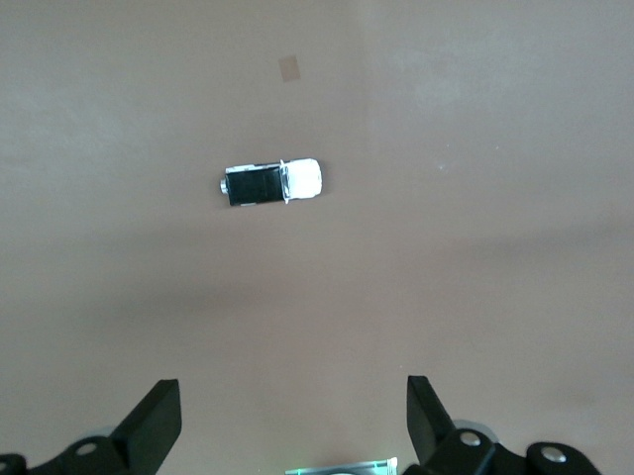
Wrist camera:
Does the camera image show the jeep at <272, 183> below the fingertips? No.
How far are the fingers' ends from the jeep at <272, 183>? It measures 0.374 m.
